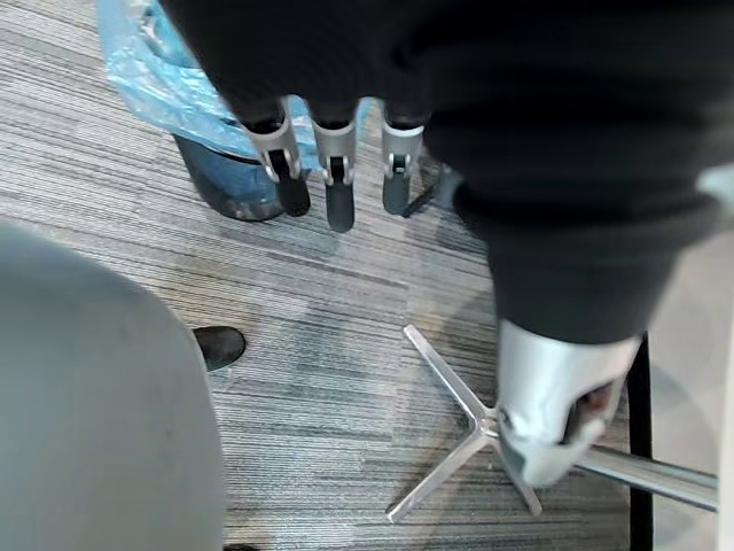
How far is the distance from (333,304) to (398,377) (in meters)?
0.18

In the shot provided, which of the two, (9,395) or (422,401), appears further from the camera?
(422,401)

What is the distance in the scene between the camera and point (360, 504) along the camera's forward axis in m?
0.57

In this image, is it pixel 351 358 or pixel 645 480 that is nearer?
pixel 645 480

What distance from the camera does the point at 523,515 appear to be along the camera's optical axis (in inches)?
26.68

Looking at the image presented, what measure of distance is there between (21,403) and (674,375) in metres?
1.02

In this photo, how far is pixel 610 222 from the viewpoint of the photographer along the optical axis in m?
0.05

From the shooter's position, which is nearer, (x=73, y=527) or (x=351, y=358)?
(x=73, y=527)

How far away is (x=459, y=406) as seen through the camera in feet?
2.19

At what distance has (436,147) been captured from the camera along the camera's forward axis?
0.185 ft

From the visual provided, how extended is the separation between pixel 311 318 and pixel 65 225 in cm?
37.0

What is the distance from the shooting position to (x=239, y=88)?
7.0cm

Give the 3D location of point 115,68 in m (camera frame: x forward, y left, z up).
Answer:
(0.253, 0.193, 0.160)

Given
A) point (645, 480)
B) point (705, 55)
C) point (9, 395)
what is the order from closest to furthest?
point (705, 55) → point (9, 395) → point (645, 480)

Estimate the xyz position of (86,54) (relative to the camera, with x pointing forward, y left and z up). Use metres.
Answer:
(0.535, 0.457, 0.362)

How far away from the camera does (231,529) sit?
498mm

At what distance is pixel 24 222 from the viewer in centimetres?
46.9

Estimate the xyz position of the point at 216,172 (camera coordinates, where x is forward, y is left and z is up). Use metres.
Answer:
(0.449, 0.210, 0.147)

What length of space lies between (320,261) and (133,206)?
292mm

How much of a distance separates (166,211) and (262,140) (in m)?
0.51

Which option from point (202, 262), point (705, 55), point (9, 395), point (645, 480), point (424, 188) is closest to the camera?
point (705, 55)

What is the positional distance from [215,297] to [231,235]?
0.10 m

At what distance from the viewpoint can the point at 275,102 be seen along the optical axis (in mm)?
84
